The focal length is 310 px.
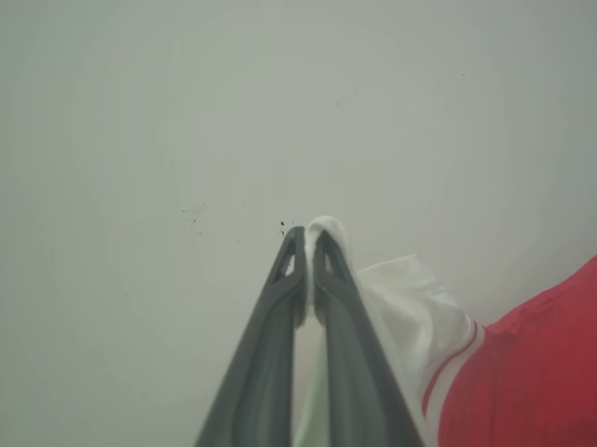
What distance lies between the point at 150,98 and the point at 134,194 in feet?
0.382

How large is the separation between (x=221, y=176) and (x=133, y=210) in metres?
0.104

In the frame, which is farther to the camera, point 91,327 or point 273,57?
point 273,57

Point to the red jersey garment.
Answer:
(595,347)

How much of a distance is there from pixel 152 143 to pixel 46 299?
0.651 feet

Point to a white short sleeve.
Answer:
(415,298)

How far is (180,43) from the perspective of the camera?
0.367 metres

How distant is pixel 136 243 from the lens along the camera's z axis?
0.348 meters

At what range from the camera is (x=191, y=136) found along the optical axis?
1.206 ft

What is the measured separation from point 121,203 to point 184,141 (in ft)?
0.327

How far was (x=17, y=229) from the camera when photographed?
344 mm

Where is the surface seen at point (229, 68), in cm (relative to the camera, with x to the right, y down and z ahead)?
(-8.3, -19.0, 36.9)

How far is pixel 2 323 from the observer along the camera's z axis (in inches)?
12.59

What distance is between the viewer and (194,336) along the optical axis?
33.1 cm

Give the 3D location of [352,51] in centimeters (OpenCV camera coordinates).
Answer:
(6.9, -22.1, 37.5)

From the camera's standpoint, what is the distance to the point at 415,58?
0.377 m

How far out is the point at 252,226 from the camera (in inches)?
14.64
